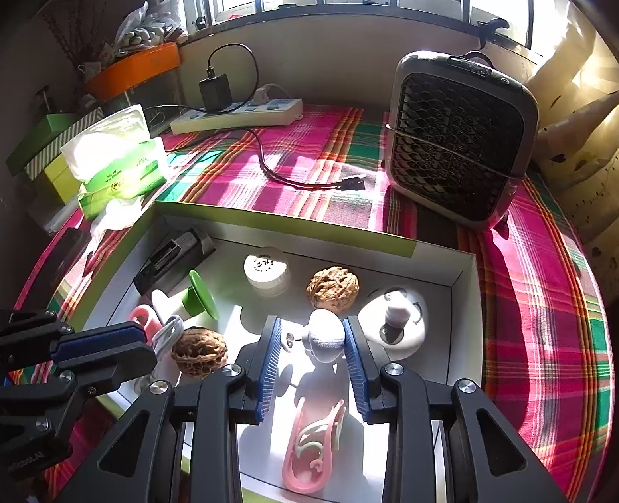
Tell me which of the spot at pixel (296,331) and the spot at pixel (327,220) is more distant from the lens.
the spot at pixel (327,220)
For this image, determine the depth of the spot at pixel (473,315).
4.1 inches
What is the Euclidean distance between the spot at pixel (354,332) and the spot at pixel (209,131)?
16.0 inches
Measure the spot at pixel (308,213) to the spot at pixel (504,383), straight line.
7.6 inches
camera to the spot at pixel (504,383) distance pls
3.9 inches
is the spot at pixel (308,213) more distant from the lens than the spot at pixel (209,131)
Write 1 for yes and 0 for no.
0
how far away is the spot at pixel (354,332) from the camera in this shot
4.0 inches
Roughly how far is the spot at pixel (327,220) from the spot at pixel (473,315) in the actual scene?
5.0 inches
